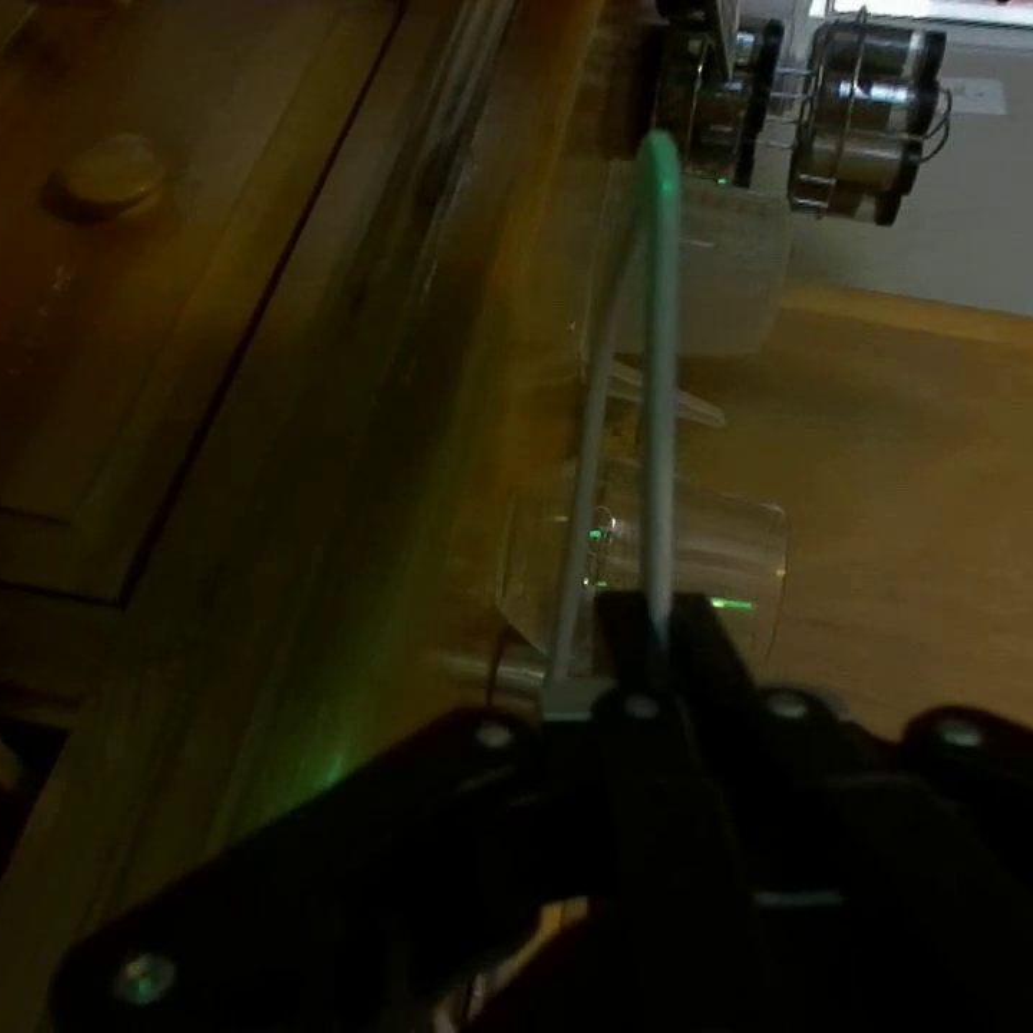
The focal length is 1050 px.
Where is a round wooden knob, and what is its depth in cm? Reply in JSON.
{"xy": [112, 174], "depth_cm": 45.1}
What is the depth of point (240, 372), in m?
0.406
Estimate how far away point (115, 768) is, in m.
0.310
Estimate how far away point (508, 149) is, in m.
0.398
